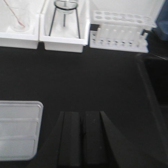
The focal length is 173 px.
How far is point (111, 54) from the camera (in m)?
0.626
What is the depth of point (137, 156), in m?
0.073
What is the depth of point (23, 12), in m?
0.634
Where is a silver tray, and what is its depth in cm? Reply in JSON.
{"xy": [22, 140], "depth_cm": 37.9}
